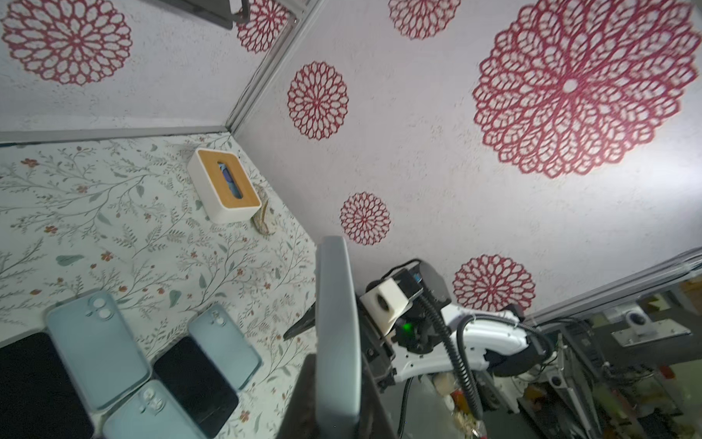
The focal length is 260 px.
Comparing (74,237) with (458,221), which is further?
(458,221)

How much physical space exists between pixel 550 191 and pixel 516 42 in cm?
34.1

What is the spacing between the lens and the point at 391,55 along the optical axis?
700 millimetres

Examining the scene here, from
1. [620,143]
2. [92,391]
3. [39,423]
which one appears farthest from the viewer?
[620,143]

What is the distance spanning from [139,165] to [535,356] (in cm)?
86.5

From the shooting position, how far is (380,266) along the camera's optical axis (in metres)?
0.907

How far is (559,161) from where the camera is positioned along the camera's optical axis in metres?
0.662

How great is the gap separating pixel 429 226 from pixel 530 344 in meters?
0.384

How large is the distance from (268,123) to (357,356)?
922 mm

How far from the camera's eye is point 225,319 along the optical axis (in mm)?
510

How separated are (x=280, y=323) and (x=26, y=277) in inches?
16.65

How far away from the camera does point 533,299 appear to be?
0.778 m

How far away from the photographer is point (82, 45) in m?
0.415

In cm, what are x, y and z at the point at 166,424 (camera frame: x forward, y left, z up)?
(36.4, 27.2, -28.2)

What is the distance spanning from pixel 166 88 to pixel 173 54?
8.9cm

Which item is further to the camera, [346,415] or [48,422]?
[48,422]

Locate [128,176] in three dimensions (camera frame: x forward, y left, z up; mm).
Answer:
(516, 469, 84)

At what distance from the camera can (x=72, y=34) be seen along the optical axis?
394mm

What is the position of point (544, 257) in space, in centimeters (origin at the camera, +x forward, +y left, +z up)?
(73.7, -51.6, -9.6)

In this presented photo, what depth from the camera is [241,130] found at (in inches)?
35.99

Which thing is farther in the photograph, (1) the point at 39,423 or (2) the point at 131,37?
(2) the point at 131,37

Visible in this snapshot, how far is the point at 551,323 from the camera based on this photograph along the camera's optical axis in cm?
75.5

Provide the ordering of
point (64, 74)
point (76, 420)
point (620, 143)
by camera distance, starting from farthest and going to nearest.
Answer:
point (620, 143) > point (64, 74) > point (76, 420)
